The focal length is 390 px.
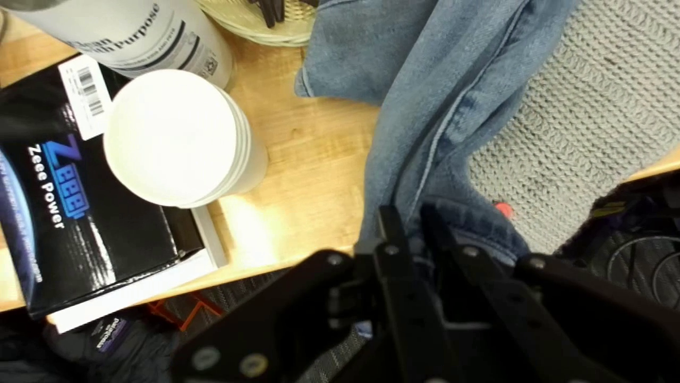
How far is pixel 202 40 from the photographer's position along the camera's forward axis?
0.903 feet

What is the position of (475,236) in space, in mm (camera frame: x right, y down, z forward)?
(54, 18, 157)

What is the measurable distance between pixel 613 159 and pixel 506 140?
8.6 cm

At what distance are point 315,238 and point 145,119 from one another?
16.3 centimetres

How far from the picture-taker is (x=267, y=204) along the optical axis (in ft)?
1.120

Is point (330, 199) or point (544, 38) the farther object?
point (330, 199)

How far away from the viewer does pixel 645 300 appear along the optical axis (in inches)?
4.10

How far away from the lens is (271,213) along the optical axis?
1.117ft

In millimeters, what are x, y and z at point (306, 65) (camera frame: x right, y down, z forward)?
(-25, -93, 287)

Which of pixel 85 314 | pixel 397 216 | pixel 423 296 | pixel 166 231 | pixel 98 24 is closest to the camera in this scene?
pixel 423 296

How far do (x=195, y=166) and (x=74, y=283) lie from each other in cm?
15.6

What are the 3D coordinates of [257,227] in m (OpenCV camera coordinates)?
(-0.073, 0.032, 0.341)

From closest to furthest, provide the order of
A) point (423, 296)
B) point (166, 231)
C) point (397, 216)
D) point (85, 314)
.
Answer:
point (423, 296) → point (397, 216) → point (166, 231) → point (85, 314)

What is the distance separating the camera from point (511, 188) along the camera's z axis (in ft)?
1.025

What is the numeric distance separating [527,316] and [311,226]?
256mm

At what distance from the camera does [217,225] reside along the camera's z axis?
34.6 centimetres

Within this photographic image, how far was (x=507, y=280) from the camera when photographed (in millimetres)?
104

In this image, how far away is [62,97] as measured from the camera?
0.301m

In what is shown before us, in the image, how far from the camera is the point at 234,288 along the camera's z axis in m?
1.245

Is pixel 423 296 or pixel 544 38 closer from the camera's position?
pixel 423 296

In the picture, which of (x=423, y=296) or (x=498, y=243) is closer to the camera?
(x=423, y=296)

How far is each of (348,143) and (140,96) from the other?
164mm

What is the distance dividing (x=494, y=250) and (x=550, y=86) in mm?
220
